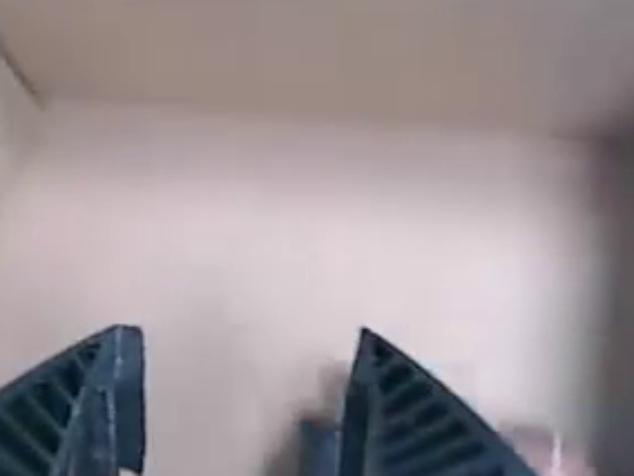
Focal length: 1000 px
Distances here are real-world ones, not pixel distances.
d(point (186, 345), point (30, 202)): 50 mm
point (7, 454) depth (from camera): 103 mm
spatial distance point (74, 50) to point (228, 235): 53 mm
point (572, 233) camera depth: 191 mm
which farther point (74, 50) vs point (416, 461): Point (74, 50)
